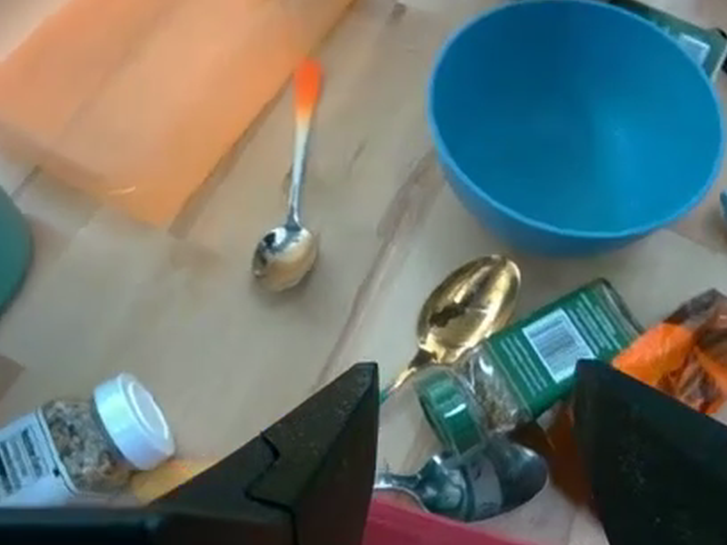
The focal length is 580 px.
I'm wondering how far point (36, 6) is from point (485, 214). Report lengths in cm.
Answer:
Around 34.4 cm.
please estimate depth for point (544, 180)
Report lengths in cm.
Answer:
Approximately 33.5 cm.
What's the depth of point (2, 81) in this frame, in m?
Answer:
0.392 m.
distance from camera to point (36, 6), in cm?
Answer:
41.3 cm.
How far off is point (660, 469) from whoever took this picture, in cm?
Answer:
Approximately 7.0 cm.
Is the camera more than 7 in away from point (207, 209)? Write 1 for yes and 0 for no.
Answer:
1
